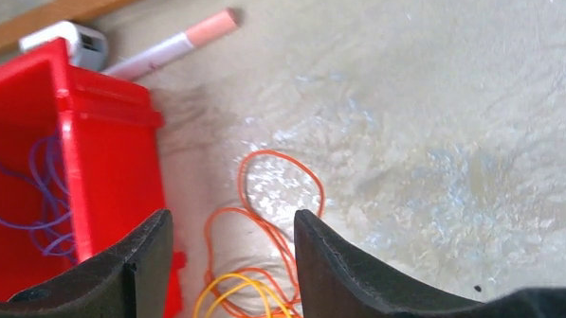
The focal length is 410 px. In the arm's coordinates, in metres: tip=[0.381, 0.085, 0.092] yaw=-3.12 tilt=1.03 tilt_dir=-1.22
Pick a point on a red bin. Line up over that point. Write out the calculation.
Red bin: at (41, 97)
Where the gripper would land: (307, 211)
Offset right in the picture ≈ -0.147 m
Offset up in the picture ≈ 0.067 m
Picture right, in the arm's axes = (cos(yaw), sin(yaw)) = (cos(-3.12), sin(-3.12)) = (-1.000, -0.022)
Picture up, in the arm's axes = (-sin(yaw), cos(yaw)) = (0.022, -1.000)
Move = offset right · picture right + offset up · picture up = -0.147 · (-1.000, -0.022) + 0.067 · (0.022, -1.000) = (0.148, -0.064) m
Goal = tip + move = (0.381, 0.085) + (0.148, -0.064) = (0.529, 0.021) m
Distance to move = √(0.148² + (-0.064)²) = 0.161 m
Lined up already (within 0.02 m)? 0.161 ≥ 0.02, so no
